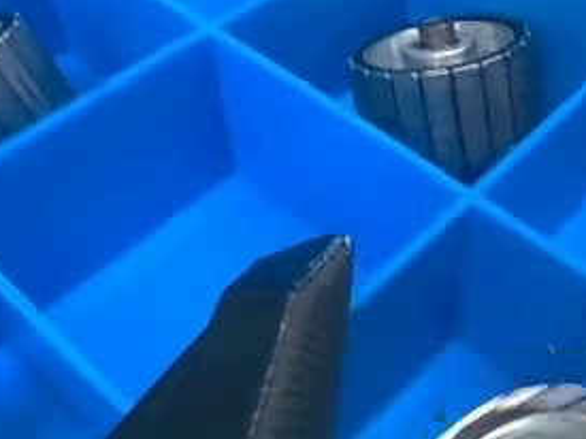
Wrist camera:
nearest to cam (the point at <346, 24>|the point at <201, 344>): the point at <201, 344>
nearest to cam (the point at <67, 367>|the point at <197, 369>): the point at <197, 369>
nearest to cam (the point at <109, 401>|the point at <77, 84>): the point at <109, 401>
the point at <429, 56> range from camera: 6 inches
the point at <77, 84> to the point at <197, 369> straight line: 5 inches
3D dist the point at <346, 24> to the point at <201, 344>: 4 inches
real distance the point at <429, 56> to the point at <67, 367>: 3 inches
